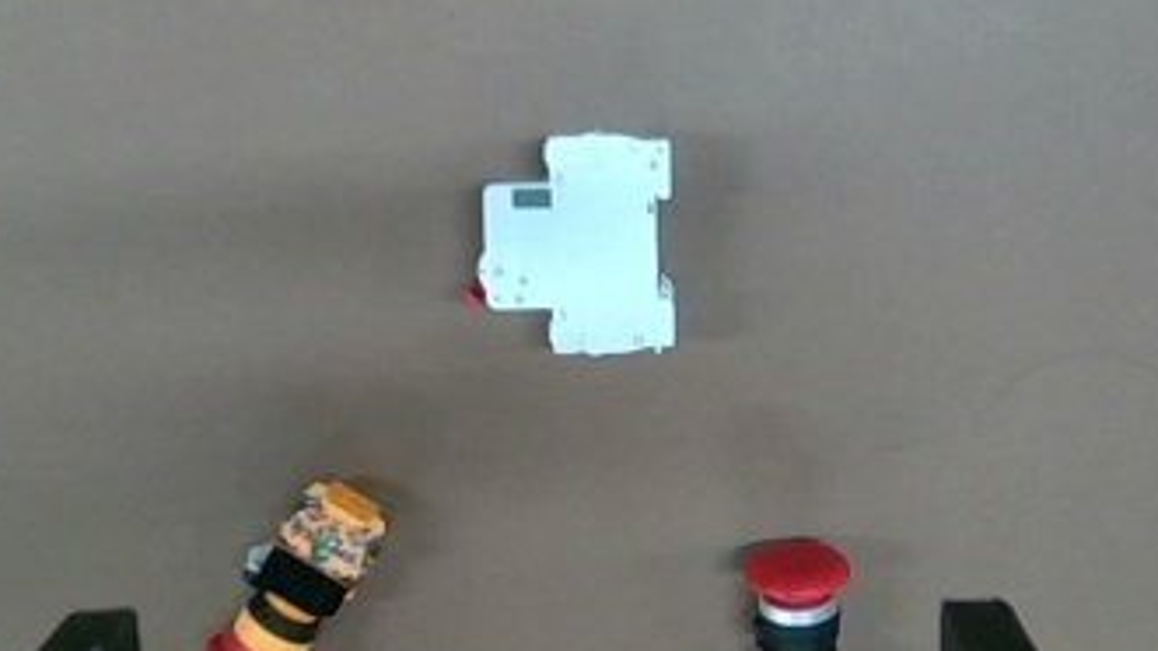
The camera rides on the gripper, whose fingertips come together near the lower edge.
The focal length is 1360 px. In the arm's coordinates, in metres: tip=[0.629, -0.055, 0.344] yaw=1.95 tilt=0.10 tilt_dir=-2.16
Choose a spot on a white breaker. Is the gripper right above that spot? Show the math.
White breaker: at (585, 246)
Where the gripper would land: (644, 276)
Offset right in the picture ≈ -0.021 m
Offset up in the picture ≈ 0.010 m
Picture right, in the arm's axes = (cos(yaw), sin(yaw)) = (cos(1.95), sin(1.95)) = (-0.370, 0.929)
Picture up, in the arm's axes = (-sin(yaw), cos(yaw)) = (-0.929, -0.370)
Move = offset right × picture right + offset up × picture up = -0.021 × (-0.370, 0.929) + 0.010 × (-0.929, -0.370) = (-0.002, -0.023) m
Goal = tip + move = (0.629, -0.055) + (-0.002, -0.023) = (0.627, -0.078) m
Distance to move = √((-0.002)² + (-0.023)²) = 0.023 m
Lined up (within 0.02 m)? 0.023 ≥ 0.02, so no
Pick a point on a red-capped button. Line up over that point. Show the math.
Red-capped button: at (806, 649)
Where the gripper would land: (644, 276)
Offset right in the picture ≈ 0.056 m
Offset up in the picture ≈ -0.135 m
Picture right, in the arm's axes = (cos(yaw), sin(yaw)) = (cos(1.95), sin(1.95)) = (-0.370, 0.929)
Picture up, in the arm's axes = (-sin(yaw), cos(yaw)) = (-0.929, -0.370)
Move = offset right × picture right + offset up × picture up = 0.056 × (-0.370, 0.929) + (-0.135) × (-0.929, -0.370) = (0.105, 0.102) m
Goal = tip + move = (0.629, -0.055) + (0.105, 0.102) = (0.734, 0.047) m
Distance to move = √(0.105² + 0.102²) = 0.146 m
Lined up before moving (within 0.02 m)? 0.146 ≥ 0.02, so no
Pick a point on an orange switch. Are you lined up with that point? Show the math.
Orange switch: at (299, 582)
Where the gripper would land: (644, 276)
Offset right in the picture ≈ -0.128 m
Offset up in the picture ≈ -0.113 m
Picture right, in the arm's axes = (cos(yaw), sin(yaw)) = (cos(1.95), sin(1.95)) = (-0.370, 0.929)
Picture up, in the arm's axes = (-sin(yaw), cos(yaw)) = (-0.929, -0.370)
Move = offset right × picture right + offset up × picture up = -0.128 × (-0.370, 0.929) + (-0.113) × (-0.929, -0.370) = (0.152, -0.077) m
Goal = tip + move = (0.629, -0.055) + (0.152, -0.077) = (0.781, -0.132) m
Distance to move = √(0.152² + (-0.077)²) = 0.170 m
Lined up (within 0.02 m)? 0.170 ≥ 0.02, so no
